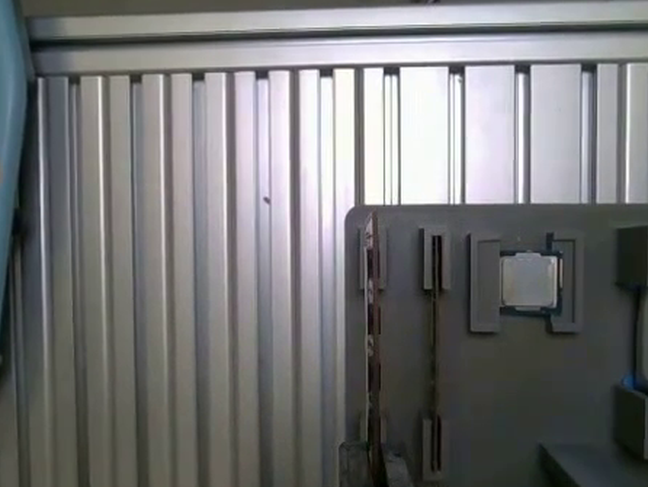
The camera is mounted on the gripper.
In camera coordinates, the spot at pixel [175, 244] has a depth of 358 mm.
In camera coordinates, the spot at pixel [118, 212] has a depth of 361 mm.
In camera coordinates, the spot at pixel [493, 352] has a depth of 338 mm.
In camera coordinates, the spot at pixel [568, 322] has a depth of 326 mm.
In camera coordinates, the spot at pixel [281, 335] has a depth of 353 mm.
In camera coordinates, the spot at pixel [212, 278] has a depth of 356 mm.
